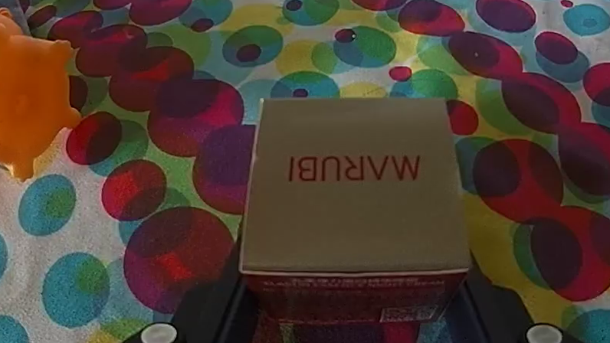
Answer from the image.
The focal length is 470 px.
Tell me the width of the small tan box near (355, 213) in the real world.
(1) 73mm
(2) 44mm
2
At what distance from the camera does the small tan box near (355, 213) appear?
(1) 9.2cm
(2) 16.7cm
1
